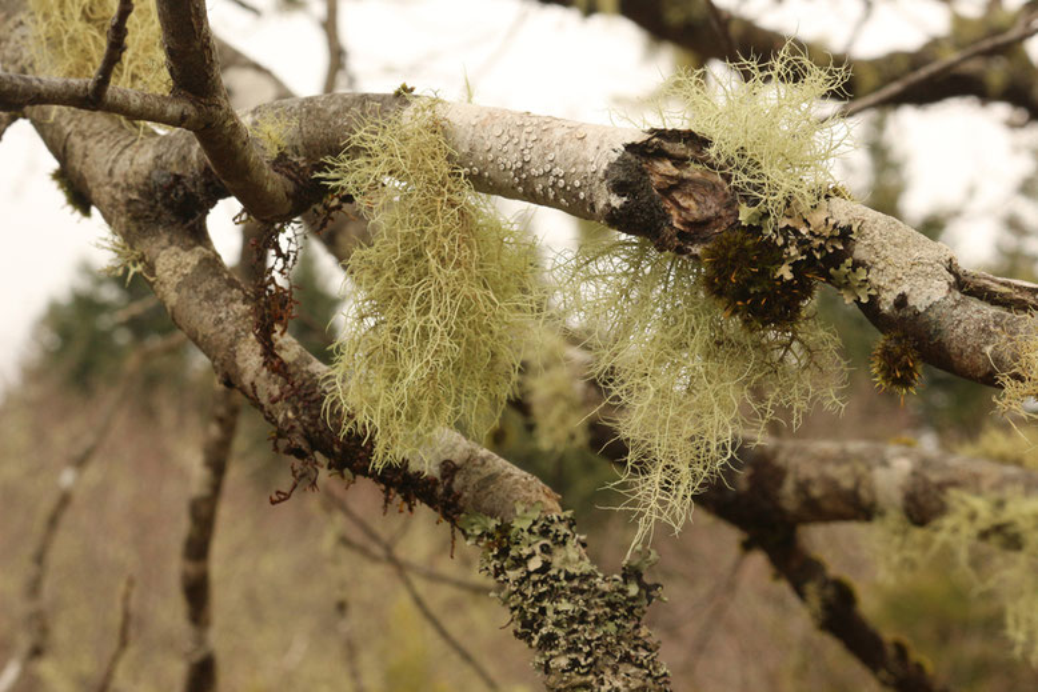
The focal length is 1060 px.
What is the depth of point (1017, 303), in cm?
31.7
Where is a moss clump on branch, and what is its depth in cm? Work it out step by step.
Position in the image: (427, 292)
Edge pixels: (416, 100), (419, 455)
Apparent size = sqrt((419 - 416)**2 + (455 - 100)**2) = 355 px
Real size ~ 12.5 cm
Distance = focal length * real size / apparent size = 1060 * 12.5 / 355 = 37.3 cm
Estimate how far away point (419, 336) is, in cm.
37.3
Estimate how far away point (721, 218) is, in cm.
34.4
